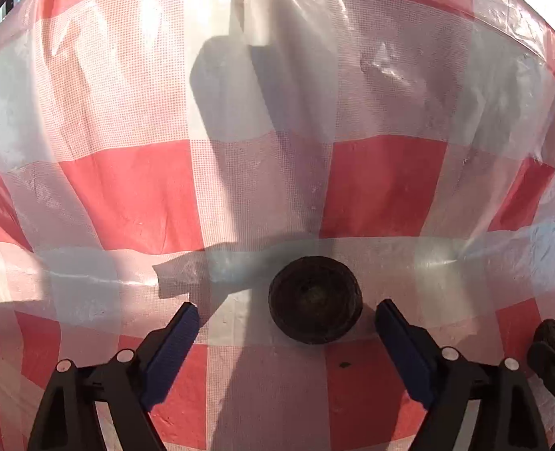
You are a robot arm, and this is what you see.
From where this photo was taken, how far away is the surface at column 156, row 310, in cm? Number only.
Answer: 11.6
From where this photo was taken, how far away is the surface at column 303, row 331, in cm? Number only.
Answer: 9.5
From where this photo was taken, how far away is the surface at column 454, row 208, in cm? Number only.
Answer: 10.3
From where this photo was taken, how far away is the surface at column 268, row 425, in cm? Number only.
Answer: 8.2
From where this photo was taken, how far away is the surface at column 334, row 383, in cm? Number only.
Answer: 9.3
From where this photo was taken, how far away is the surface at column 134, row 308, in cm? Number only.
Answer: 11.5
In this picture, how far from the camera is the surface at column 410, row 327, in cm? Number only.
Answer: 8.1
